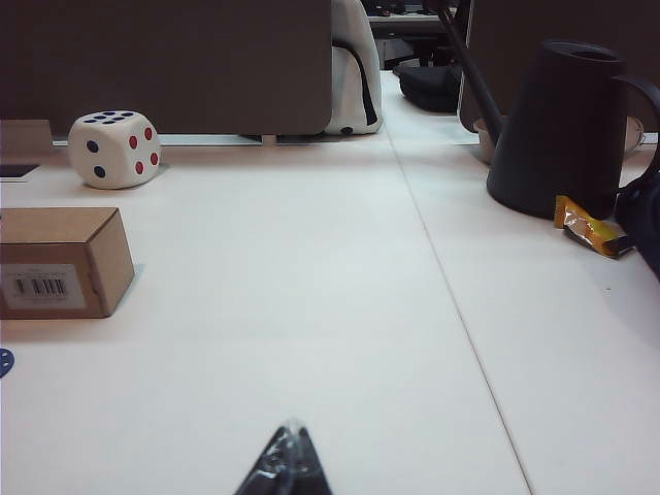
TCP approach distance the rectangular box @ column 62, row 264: 22.2 cm
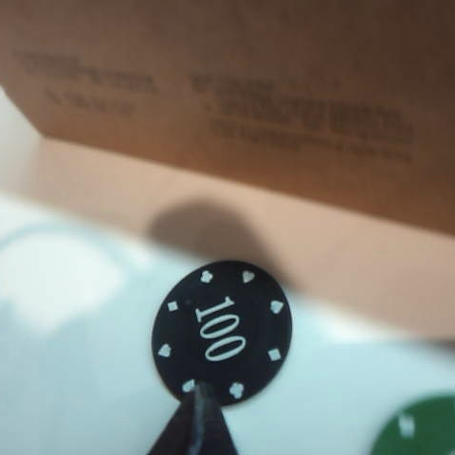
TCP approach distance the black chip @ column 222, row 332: 1.9 cm
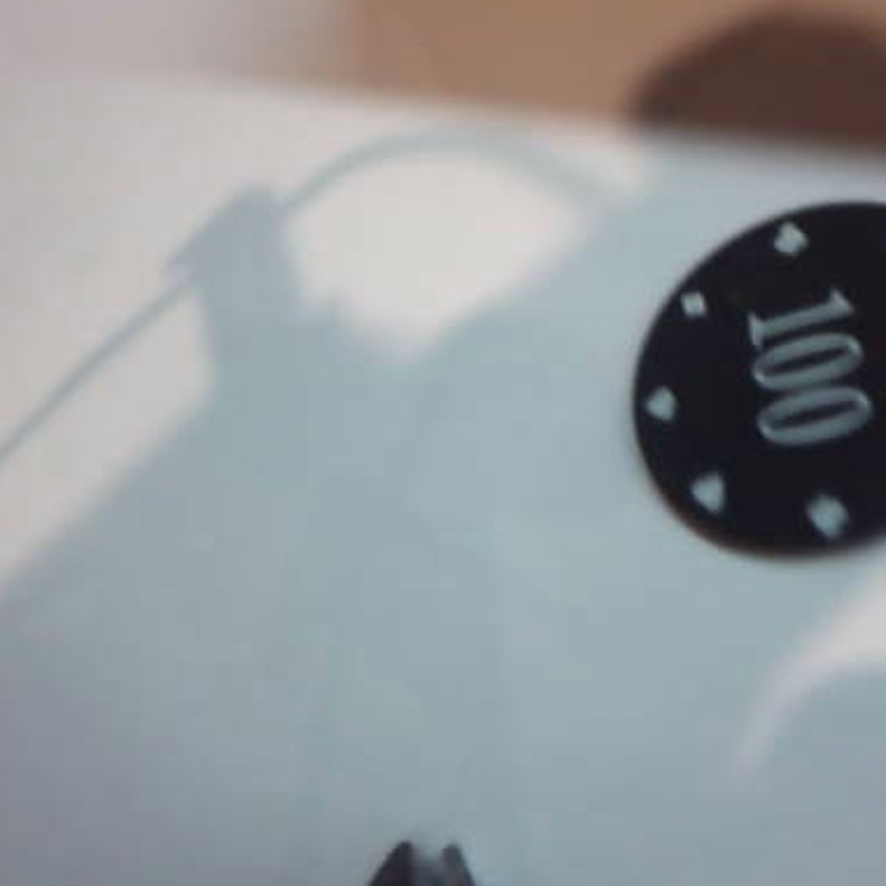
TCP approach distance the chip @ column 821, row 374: 3.5 cm
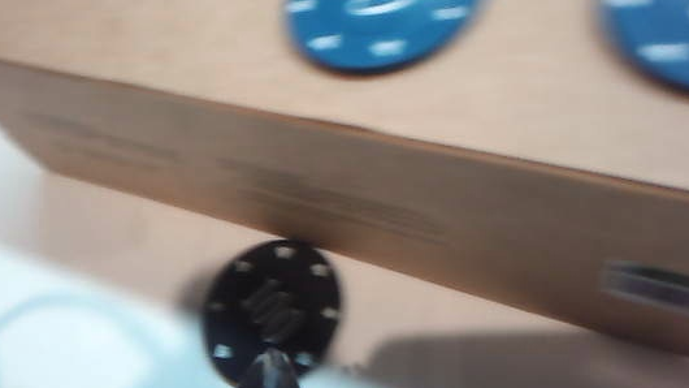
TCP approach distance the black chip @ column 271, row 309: 4.8 cm
